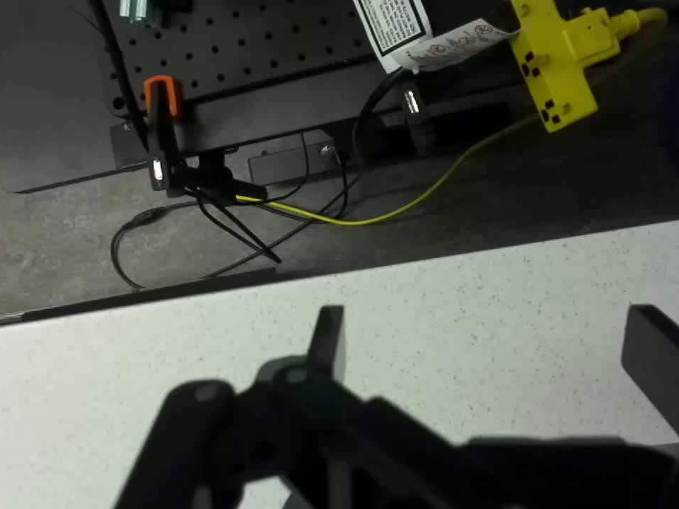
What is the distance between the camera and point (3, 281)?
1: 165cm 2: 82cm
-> 1
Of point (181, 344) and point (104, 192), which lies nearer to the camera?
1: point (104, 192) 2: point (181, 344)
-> 2
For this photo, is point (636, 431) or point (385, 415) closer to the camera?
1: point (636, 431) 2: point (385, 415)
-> 2
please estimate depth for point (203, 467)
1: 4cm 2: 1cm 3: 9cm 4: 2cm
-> 3
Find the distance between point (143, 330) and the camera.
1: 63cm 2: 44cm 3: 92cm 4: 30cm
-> 2
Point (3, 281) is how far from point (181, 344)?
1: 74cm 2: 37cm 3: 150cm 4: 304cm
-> 3
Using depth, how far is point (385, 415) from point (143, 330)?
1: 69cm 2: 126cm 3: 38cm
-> 3
